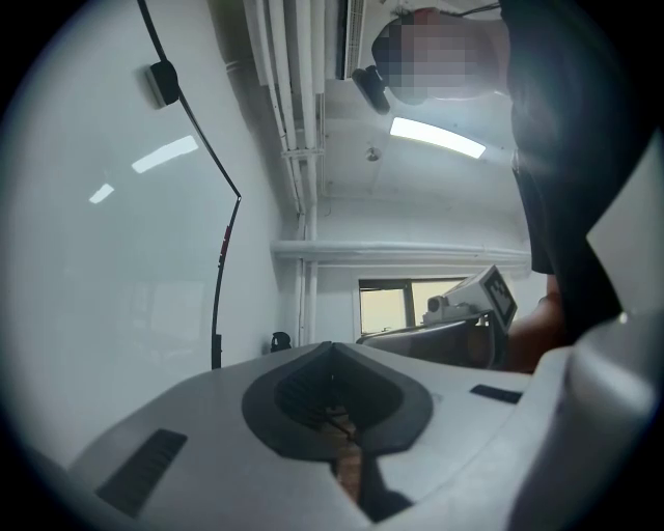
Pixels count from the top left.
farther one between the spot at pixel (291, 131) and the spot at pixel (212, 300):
spot at pixel (291, 131)
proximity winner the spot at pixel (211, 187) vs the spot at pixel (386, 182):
spot at pixel (211, 187)
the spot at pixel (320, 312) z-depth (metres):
2.14
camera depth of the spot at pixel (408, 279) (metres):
2.58
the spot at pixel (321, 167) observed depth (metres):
2.17
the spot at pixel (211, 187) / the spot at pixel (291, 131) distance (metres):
0.96
